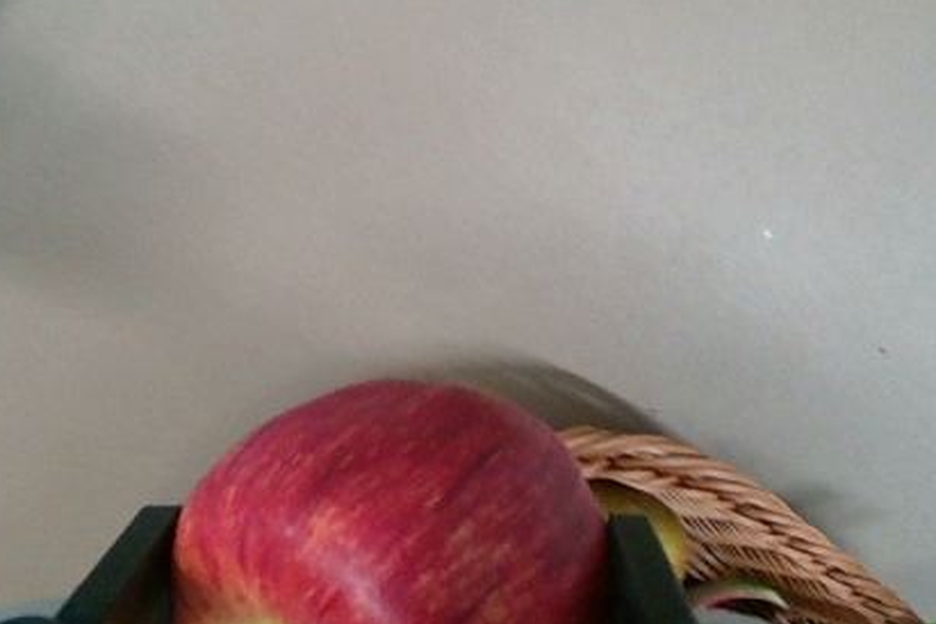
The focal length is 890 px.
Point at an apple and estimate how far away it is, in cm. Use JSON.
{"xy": [390, 577], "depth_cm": 11.6}
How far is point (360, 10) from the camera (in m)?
0.342
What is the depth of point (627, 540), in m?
0.140
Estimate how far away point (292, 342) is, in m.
0.368
